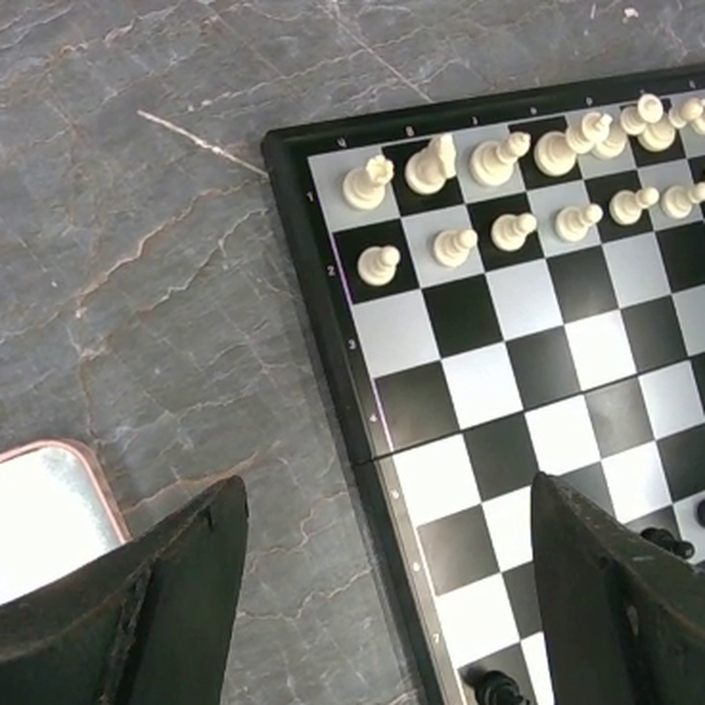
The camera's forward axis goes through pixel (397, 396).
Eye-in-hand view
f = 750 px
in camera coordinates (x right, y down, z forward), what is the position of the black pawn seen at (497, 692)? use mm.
(42, 124, 314)
